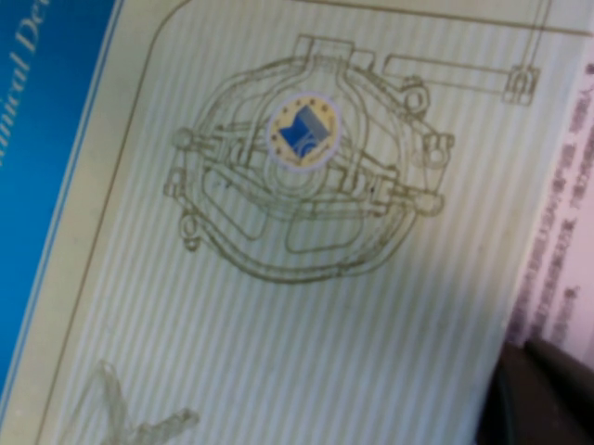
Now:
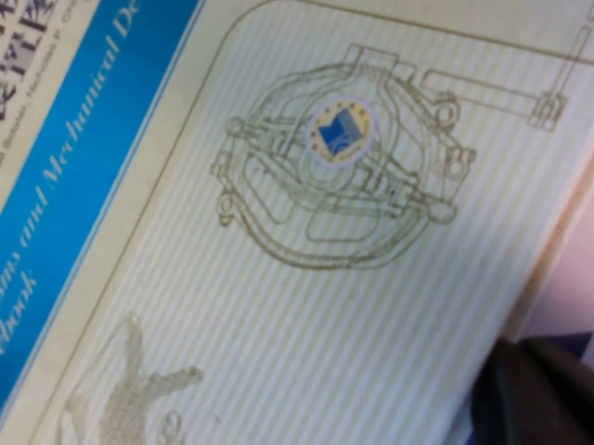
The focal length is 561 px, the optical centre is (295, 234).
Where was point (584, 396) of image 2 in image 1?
on the gripper
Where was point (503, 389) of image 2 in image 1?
on the gripper
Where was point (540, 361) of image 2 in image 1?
on the gripper
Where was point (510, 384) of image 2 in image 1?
on the gripper
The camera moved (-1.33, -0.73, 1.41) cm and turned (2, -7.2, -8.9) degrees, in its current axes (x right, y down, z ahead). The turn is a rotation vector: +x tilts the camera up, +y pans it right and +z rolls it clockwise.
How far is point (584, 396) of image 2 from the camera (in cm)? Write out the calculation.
Same point in image 1: it moves with the camera, so can't triangulate
Depth by eye ≈ 9.2 cm
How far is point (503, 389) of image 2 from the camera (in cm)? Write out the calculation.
Same point in image 1: it moves with the camera, so can't triangulate
Depth by eye ≈ 9.8 cm
